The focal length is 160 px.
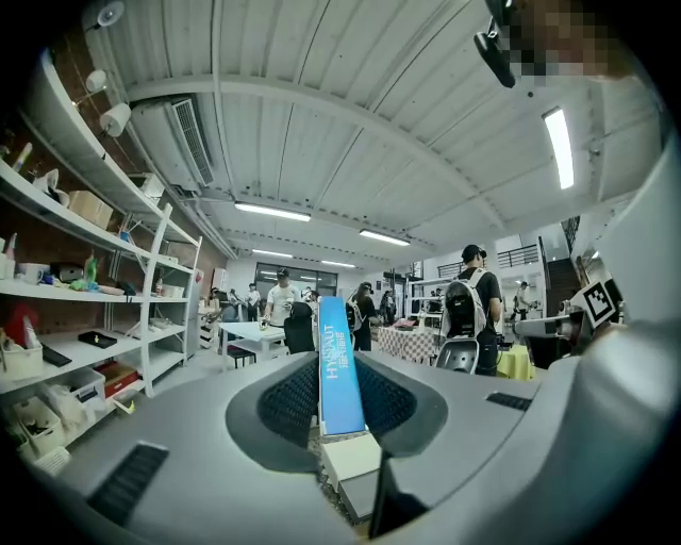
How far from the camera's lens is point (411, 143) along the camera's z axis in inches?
47.95

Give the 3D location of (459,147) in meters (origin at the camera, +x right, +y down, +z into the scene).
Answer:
(1.362, -1.416, 1.248)

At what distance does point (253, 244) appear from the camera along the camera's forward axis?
4319 mm

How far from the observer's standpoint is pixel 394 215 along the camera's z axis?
2869 mm

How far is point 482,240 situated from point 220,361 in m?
5.67

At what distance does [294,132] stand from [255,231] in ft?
10.30

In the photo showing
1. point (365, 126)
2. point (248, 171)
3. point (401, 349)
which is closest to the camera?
point (365, 126)

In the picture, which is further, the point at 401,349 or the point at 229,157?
the point at 401,349

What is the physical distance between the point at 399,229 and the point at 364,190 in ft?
4.92

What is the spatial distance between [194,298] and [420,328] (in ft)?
12.75

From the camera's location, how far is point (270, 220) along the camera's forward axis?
3.39 meters

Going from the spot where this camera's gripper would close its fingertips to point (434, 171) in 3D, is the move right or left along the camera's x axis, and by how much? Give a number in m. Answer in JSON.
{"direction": "right", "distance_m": 1.272}

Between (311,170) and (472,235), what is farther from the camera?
(472,235)

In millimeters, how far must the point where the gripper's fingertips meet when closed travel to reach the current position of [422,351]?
2891

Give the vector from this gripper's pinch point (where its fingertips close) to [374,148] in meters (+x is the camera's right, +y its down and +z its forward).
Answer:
(0.418, -1.489, 1.421)

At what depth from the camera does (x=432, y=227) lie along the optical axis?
10.169 ft

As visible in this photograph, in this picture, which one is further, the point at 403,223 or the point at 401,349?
the point at 403,223

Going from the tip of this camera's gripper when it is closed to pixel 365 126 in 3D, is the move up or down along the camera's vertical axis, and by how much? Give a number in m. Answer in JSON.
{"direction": "up", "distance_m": 1.353}

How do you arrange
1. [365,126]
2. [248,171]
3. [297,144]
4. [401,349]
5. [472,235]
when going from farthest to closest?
1. [472,235]
2. [401,349]
3. [248,171]
4. [297,144]
5. [365,126]

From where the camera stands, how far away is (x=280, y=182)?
2.19m

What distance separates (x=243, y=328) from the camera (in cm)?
173.4

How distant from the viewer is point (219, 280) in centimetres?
418.4

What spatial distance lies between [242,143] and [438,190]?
8.943 feet

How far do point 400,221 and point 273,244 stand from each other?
3.41 m

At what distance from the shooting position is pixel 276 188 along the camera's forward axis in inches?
91.66

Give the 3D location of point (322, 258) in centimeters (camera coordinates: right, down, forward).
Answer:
(-41.6, -50.1, 486.5)

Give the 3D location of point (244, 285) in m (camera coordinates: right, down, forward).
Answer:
(-2.860, 0.350, 4.590)
